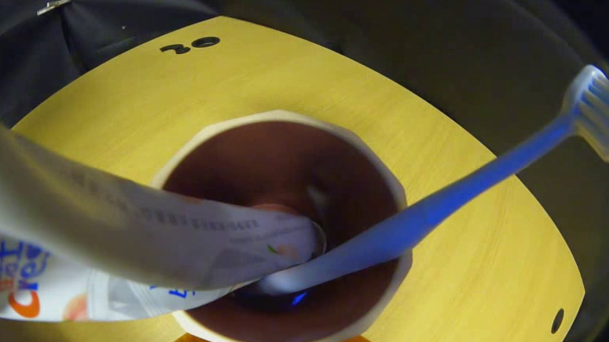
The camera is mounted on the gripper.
Estimate depth: the surface at (442, 100). Answer in inches. Answer in JSON. Answer: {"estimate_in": 13.5}
what depth is the surface at (272, 77) at
Answer in inches. Answer in JSON. Answer: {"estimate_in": 14.3}
does the camera sit more than 1 in from the surface at (240, 335)
Answer in JSON. Answer: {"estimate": true}
How far is the surface at (213, 332) from the surface at (263, 80)? Answer in inches. Answer in JSON. Answer: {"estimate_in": 14.4}
How far off is the surface at (263, 80) from whoever took this picture? Answer in inches. Answer in JSON. Answer: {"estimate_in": 14.0}
What's the camera's distance to the surface at (144, 162)? Answer in inches. Answer in JSON. Answer: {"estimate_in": 10.0}
Say how far the surface at (442, 100) is from the surface at (240, 335). Answer in inches. Answer in JSON. Answer: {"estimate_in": 16.3}
